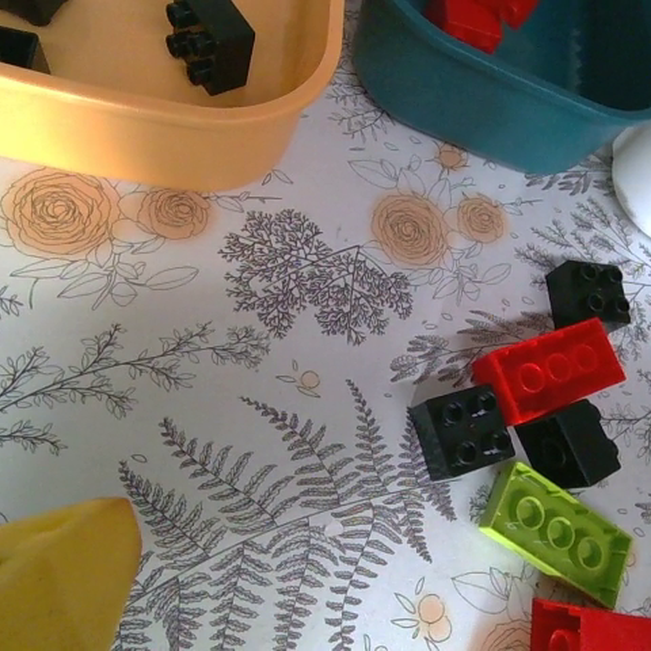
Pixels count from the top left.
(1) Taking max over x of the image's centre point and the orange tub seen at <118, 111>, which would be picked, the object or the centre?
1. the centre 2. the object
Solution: 1
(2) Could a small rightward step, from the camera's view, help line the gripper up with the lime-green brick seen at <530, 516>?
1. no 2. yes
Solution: 2
